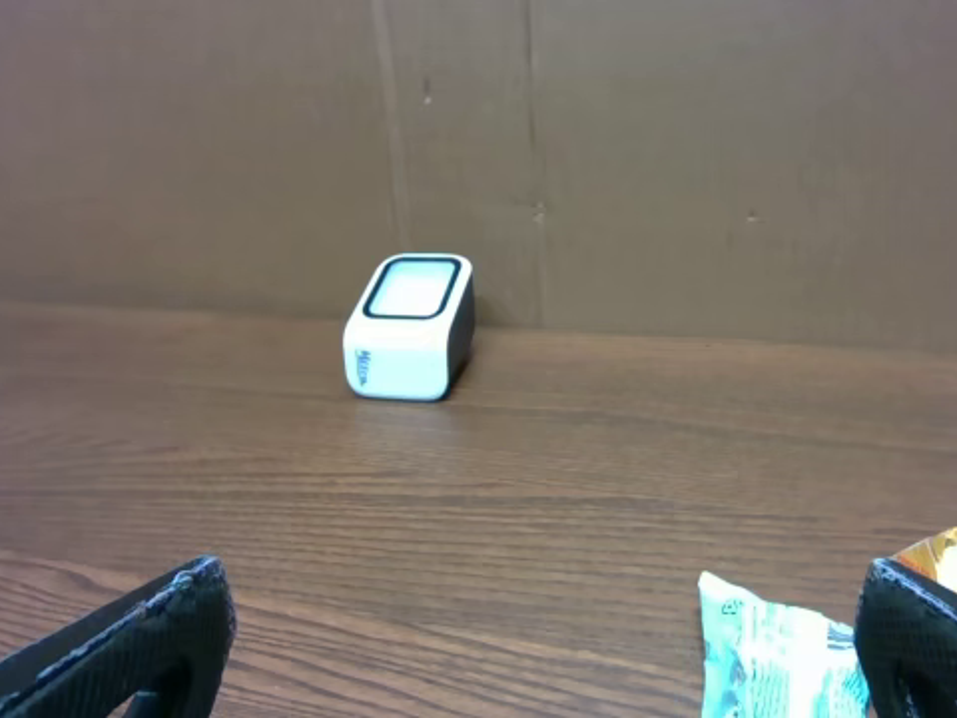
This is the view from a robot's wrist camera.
How deep is the teal packet relative to the fingertips, in the gripper's pointing direction (cm)? Answer in JSON.
=> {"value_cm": 11.2}
Which side would I find the teal packet on relative to my fingers, left or right? Answer in JSON.
=> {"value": "right"}
